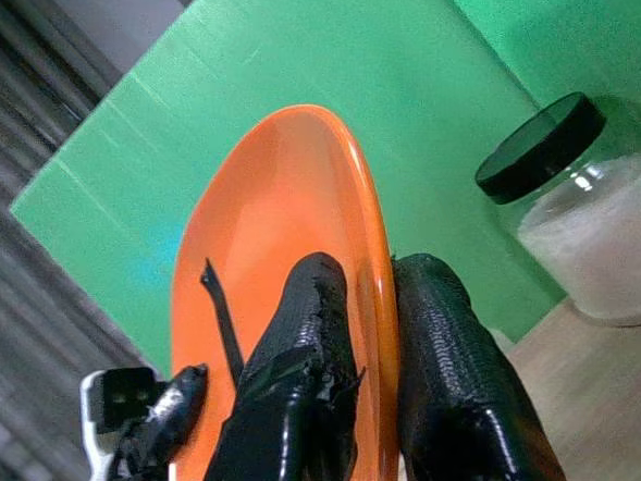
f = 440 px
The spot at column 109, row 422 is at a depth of 31.5 centimetres.
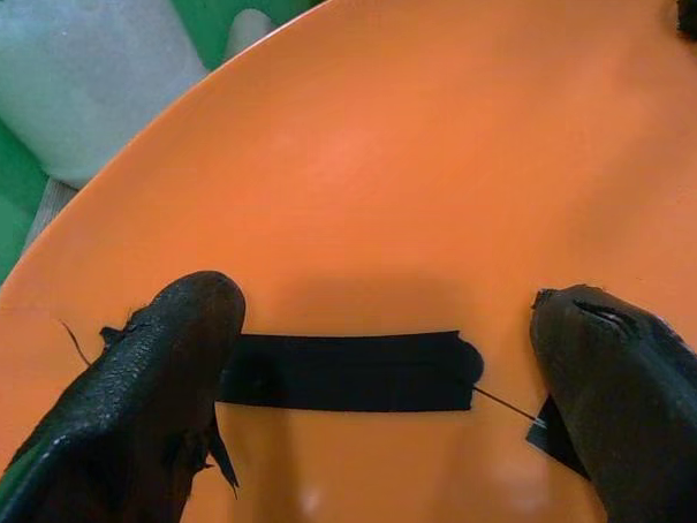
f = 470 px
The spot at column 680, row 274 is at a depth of 10.2 centimetres.
